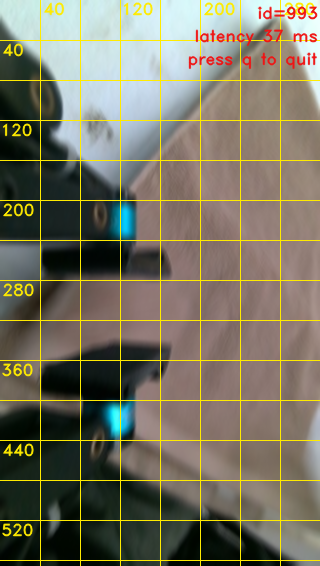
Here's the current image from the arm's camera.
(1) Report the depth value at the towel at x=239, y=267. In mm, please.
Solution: 256 mm
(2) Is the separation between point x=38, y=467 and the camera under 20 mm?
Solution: no
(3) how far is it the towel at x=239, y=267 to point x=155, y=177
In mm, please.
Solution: 109 mm
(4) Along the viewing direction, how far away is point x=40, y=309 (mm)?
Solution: 167 mm
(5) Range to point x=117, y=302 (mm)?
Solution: 198 mm
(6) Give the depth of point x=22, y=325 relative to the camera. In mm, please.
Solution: 163 mm
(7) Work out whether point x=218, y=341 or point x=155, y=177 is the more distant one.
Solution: point x=218, y=341
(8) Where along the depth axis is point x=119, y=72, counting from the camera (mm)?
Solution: 196 mm
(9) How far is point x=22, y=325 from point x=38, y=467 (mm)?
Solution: 125 mm
